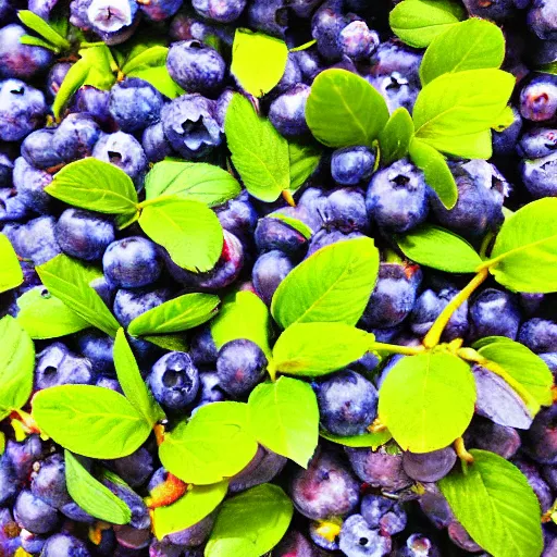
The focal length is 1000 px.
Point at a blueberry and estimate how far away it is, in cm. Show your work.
Pixel: (397, 197)
Opposite edges: (392, 231), (404, 159)
Span in pixels = √((404 − 392)² + (231 − 159)²) = 73 px
Real span ≈ 1.3 cm
Distance from the camera = focal length × real span ÷ span in pixels = 1000 × 1.3 ÷ 73 = 17.8 cm
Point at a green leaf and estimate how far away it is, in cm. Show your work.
Pixel: (90, 420)
Opposite edges: (33, 404), (147, 436)
Span in pixels = √((147 − 33)² + (436 − 404)²) = 118 px
Real span ≈ 2.1 cm
Distance from the camera = focal length × real span ÷ span in pixels = 1000 × 2.1 ÷ 118 = 17.8 cm
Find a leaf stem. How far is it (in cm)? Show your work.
Pixel: (453, 308)
Opposite edges: (424, 346), (485, 268)
Span in pixels = √((485 − 424)² + (346 − 268)²) = 99 px
Real span ≈ 1.7 cm
Distance from the camera = focal length × real span ÷ span in pixels = 1000 × 1.7 ÷ 99 = 17.2 cm
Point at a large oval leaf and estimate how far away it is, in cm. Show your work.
Pixel: (329, 285)
Opposite edges: (274, 318), (378, 255)
Span in pixels = √((378 − 274)² + (318 − 255)²) = 122 px
Real span ≈ 2.1 cm
Distance from the camera = focal length × real span ÷ span in pixels = 1000 × 2.1 ÷ 122 = 17.2 cm
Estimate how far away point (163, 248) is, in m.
0.185
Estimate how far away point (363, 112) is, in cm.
17.8
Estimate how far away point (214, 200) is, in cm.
18.8
